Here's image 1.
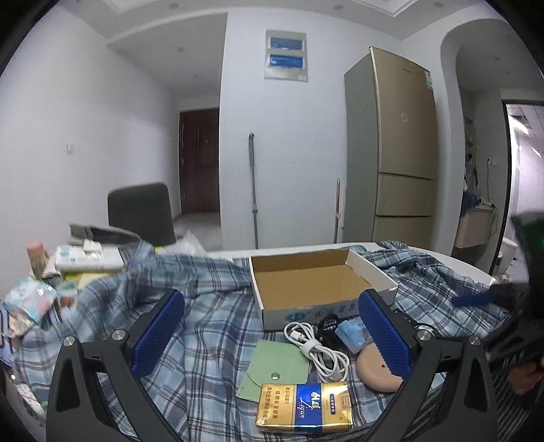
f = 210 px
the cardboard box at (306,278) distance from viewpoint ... 42.5 cm
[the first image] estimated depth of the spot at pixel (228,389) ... 17.0 cm
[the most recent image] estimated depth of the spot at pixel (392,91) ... 87.8 cm
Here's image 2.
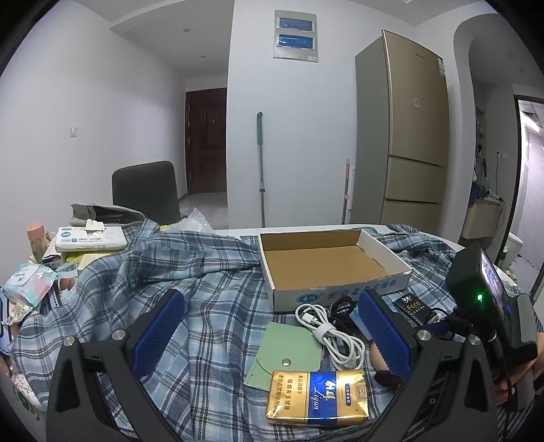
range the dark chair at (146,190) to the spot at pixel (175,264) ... 78.0 cm
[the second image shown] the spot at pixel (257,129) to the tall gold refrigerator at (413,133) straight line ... 101.5 cm
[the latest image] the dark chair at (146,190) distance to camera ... 89.9 cm
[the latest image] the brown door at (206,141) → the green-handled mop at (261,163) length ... 287.5 cm
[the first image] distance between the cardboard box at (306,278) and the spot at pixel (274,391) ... 27.9 cm
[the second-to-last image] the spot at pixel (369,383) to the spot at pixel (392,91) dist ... 135.6 cm
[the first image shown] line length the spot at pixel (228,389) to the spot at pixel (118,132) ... 257.7 cm
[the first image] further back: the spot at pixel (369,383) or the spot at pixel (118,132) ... the spot at pixel (118,132)
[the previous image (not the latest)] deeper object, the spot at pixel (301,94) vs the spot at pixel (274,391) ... the spot at pixel (301,94)
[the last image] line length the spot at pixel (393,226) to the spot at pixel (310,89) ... 119.3 cm
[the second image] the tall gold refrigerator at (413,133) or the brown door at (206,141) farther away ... the brown door
